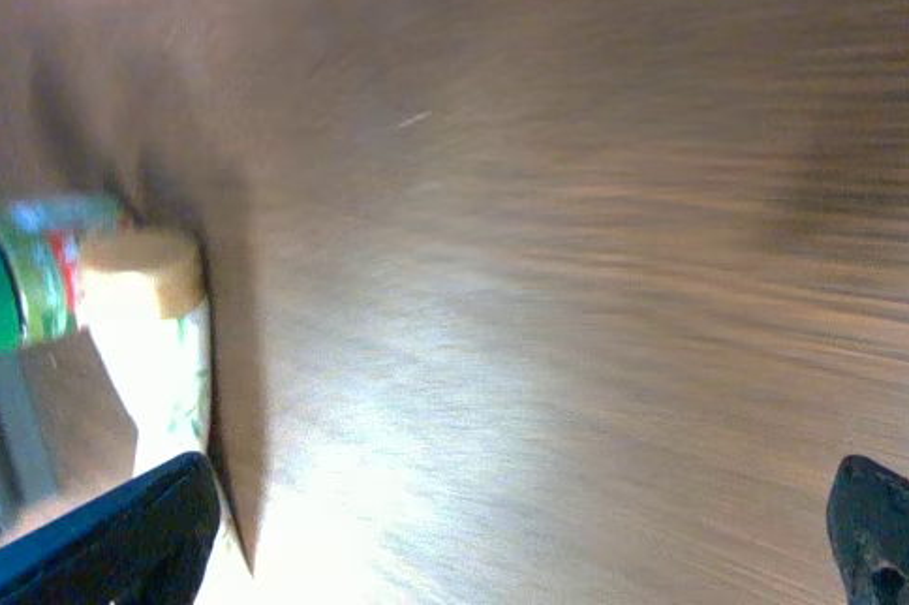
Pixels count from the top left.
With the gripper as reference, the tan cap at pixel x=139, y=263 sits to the left.
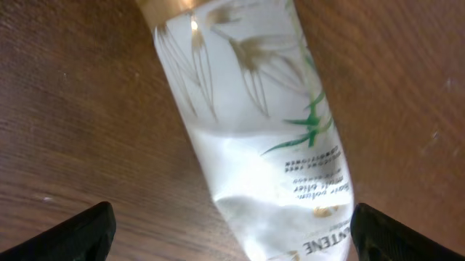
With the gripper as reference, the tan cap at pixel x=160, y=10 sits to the left.
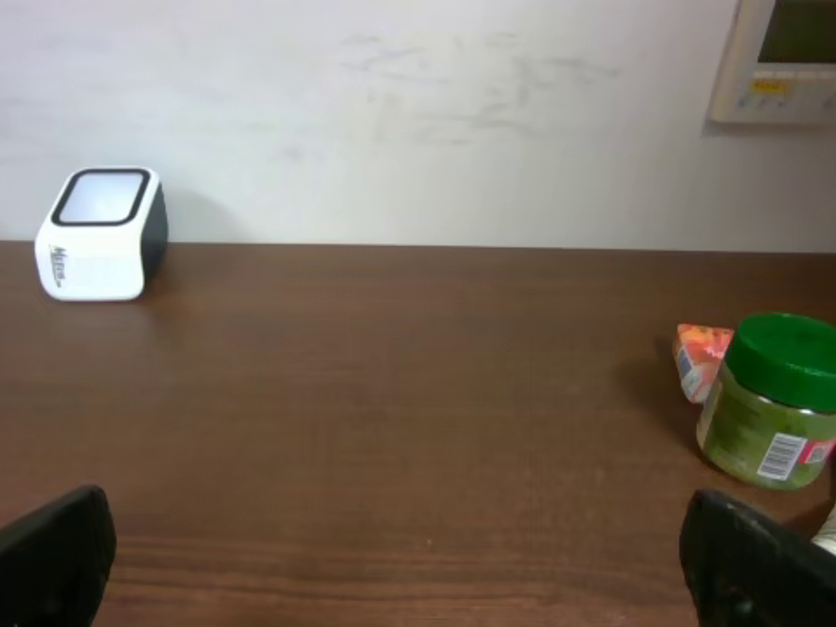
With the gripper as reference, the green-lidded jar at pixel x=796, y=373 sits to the right.
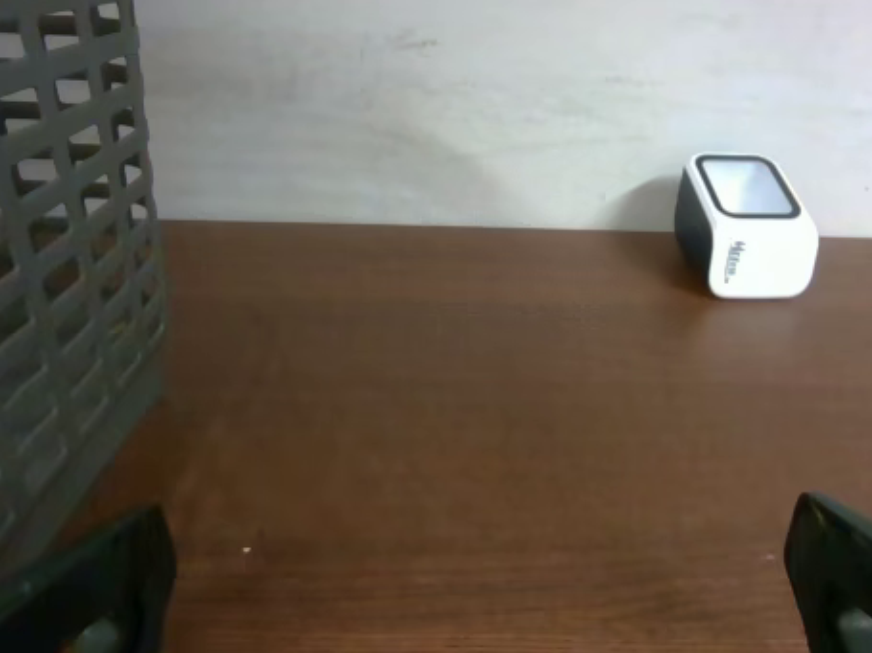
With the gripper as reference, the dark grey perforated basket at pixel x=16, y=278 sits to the left.
